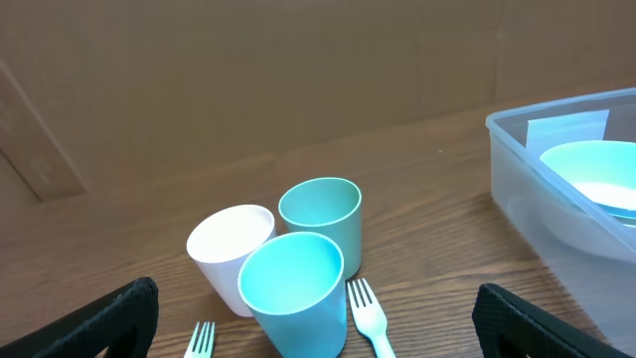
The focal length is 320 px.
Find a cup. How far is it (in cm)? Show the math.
Pixel: (229, 235)
Opposite edges: (216, 291), (241, 205)
Size in pixels = sqrt((241 - 216)^2 + (291 - 205)^2) = 90 px
Real size: about 7.8 cm
Depth = focal length * real size / size in pixels = 320 * 7.8 / 90 = 27.7 cm
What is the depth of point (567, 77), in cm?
60.4
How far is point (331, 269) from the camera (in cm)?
25.0
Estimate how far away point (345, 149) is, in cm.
56.6
